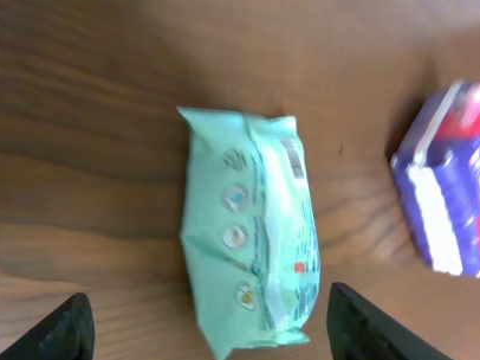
Prompt: how far do my fingers have to go to hit the barcode @ (287, 142), each way
Reply in plain English.
Response: Estimate: 1.7 in to the right, 0.3 in up and 4.5 in forward.

Prompt: How far left or right should I steer the arm to line up with the mint-green packet @ (247, 230)? Reply in plain English.
Response: It comes to 0.8 in to the right.

Prompt: how far till the fingertips are even with the mint-green packet @ (247, 230)
Reply in plain English.
Response: Close to 3.1 in.

